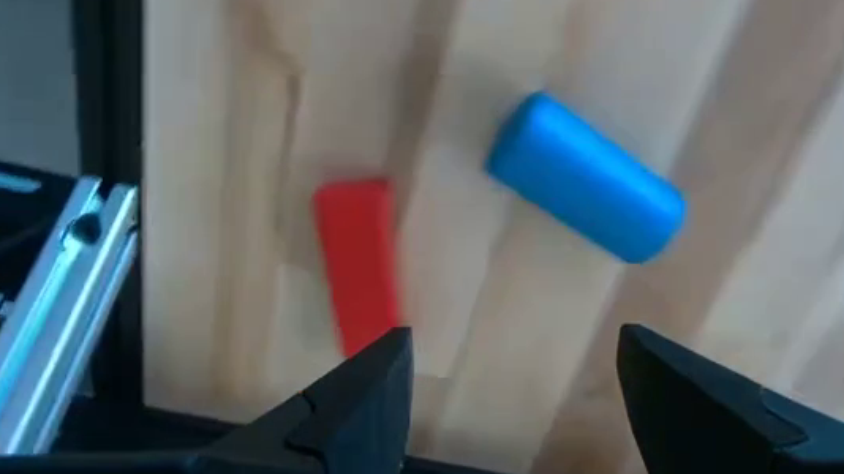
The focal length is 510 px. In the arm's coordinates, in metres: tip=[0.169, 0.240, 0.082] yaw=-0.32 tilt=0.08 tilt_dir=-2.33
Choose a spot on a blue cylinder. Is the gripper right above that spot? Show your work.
Blue cylinder: pixel (587, 179)
Spot straight below the gripper: (509, 206)
Error right in the picture ≈ 0.023 m
Error up in the picture ≈ 0.016 m
Picture right, in the arm's axes = (cos(yaw), sin(yaw)) = (cos(-0.32), sin(-0.32)) = (0.949, -0.315)
Picture up, in the arm's axes = (-sin(yaw), cos(yaw)) = (0.315, 0.949)
Move = error right × picture right + error up × picture up = 0.023 × (0.949, -0.315) + 0.016 × (0.315, 0.949) = (0.027, 0.008) m
New position = tip + move = (0.169, 0.240) + (0.027, 0.008) = (0.196, 0.248) m
Length of the move = √(0.027² + 0.008²) = 0.028 m
Lined up (within 0.02 m)? 0.028 ≥ 0.02, so no
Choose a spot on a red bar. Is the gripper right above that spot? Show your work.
Red bar: pixel (357, 263)
Spot straight below the gripper: (509, 206)
Error right in the picture ≈ -0.057 m
Error up in the picture ≈ -0.019 m
Picture right, in the arm's axes = (cos(yaw), sin(yaw)) = (cos(-0.32), sin(-0.32)) = (0.949, -0.315)
Picture up, in the arm's axes = (-sin(yaw), cos(yaw)) = (0.315, 0.949)
Move = error right × picture right + error up × picture up = -0.057 × (0.949, -0.315) + (-0.019) × (0.315, 0.949) = (-0.060, 0.000) m
New position = tip + move = (0.169, 0.240) + (-0.060, 0.000) = (0.109, 0.240) m
Length of the move = √((-0.060)² + 0.000²) = 0.060 m
Lined up (within 0.02 m)? 0.060 ≥ 0.02, so no
